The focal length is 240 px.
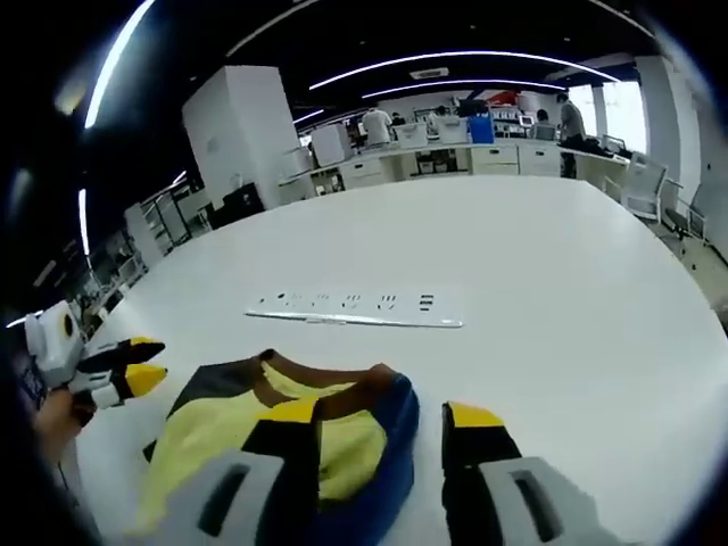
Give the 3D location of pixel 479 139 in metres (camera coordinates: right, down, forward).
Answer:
(0.865, -1.295, 1.597)

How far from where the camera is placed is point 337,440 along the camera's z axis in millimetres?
132

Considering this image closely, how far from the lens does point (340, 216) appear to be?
1.845ft

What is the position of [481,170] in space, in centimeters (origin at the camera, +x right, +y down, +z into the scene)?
(84.7, -99.1, 163.4)

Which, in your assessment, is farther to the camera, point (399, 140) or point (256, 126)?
point (256, 126)

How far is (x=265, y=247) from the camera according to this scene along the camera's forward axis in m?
0.528

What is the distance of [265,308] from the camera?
309mm

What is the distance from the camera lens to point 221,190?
7.475 ft

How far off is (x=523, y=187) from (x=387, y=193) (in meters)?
0.379

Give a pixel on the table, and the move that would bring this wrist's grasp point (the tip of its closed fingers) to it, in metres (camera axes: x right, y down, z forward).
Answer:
(569, 296), offset (0.195, -0.051, 0.070)

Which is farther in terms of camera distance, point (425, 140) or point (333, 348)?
point (425, 140)

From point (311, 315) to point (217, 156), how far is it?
2.964 meters

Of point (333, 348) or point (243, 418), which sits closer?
point (243, 418)

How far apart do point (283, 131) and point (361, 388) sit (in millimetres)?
3269

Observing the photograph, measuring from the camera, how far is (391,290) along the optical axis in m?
0.279

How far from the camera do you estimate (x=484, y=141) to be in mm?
1592

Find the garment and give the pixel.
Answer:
(216,427)

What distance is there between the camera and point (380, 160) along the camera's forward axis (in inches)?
72.52

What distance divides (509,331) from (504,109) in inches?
231.13
